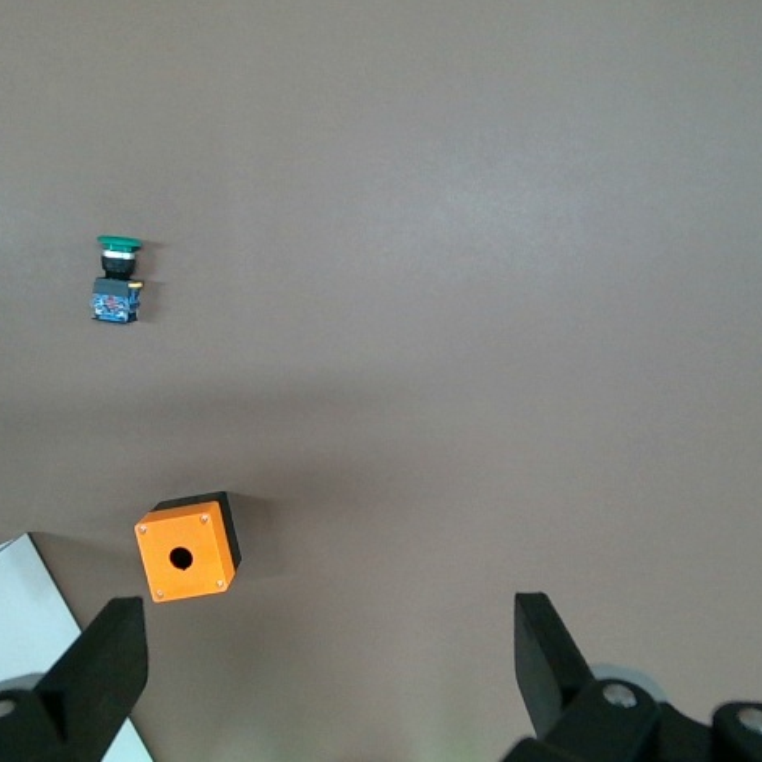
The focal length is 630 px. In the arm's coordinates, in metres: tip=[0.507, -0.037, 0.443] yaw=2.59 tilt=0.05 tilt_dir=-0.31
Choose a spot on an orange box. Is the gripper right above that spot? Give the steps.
Orange box: at (185, 535)
Going straight down, the gripper lands at: (378, 377)
Error right in the image ≈ -0.176 m
Error up in the image ≈ -0.135 m
Image right, in the arm's axes = (cos(yaw), sin(yaw)) = (cos(2.59), sin(2.59)) = (-0.852, 0.524)
Image up, in the arm's axes = (-sin(yaw), cos(yaw)) = (-0.524, -0.852)
Move = error right · image right + error up · image up = -0.176 · (-0.852, 0.524) + (-0.135) · (-0.524, -0.852) = (0.221, 0.023) m
Goal = tip + move = (0.507, -0.037) + (0.221, 0.023) = (0.728, -0.014) m
Length of the move = √(0.221² + 0.023²) = 0.222 m
Lined up (within 0.02 m)? 0.222 ≥ 0.02, so no
